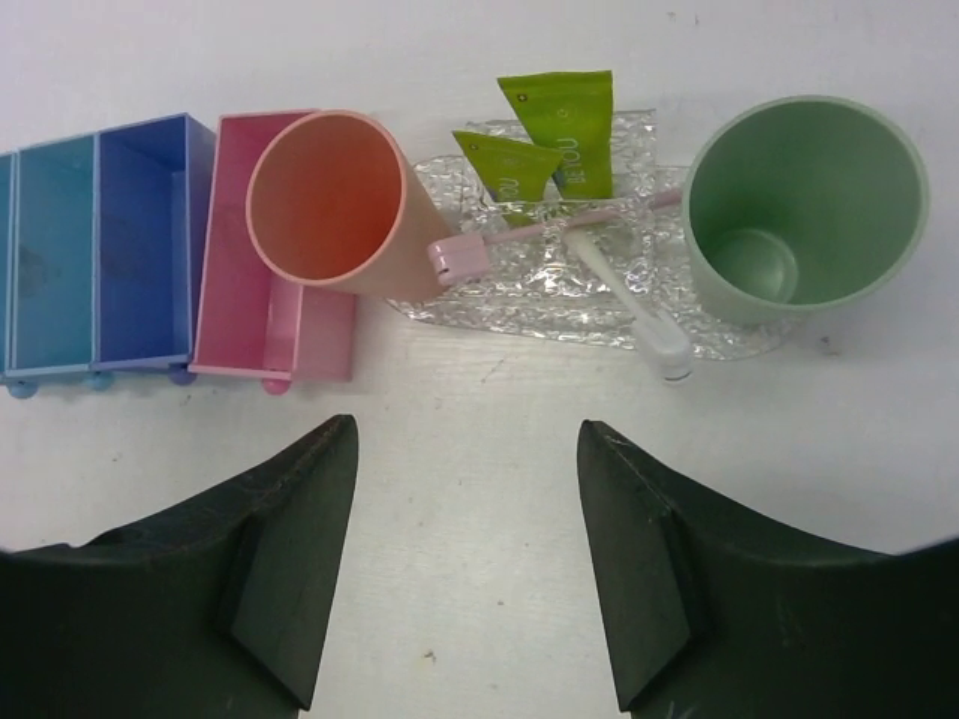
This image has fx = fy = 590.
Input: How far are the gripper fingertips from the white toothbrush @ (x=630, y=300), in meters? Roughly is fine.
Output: approximately 0.14m
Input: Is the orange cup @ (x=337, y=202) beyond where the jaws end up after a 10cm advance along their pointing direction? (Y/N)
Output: Y
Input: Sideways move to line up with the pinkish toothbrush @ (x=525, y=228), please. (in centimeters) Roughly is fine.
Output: right 3cm
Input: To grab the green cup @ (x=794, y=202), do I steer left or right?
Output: right
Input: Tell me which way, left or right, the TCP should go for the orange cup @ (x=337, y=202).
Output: left
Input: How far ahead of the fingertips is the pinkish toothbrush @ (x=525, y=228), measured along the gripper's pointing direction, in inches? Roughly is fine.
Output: approximately 7in
